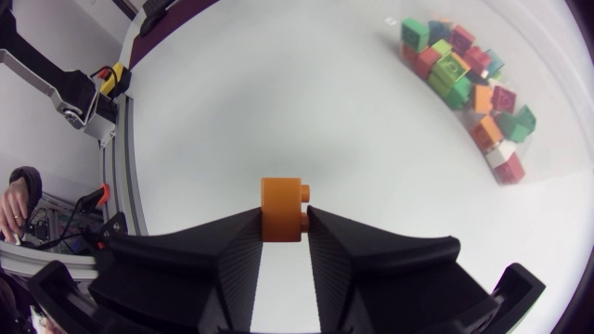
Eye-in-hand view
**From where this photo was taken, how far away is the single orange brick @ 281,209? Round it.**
Close to 0.10 m.

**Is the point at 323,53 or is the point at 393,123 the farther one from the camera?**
That's the point at 323,53.

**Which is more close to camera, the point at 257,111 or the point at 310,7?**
The nearer one is the point at 257,111.

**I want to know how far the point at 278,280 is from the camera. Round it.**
Roughly 0.19 m from the viewpoint.

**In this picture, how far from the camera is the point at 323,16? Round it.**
The point at 323,16 sits about 0.30 m away.

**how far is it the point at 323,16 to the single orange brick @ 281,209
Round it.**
0.34 m or so.

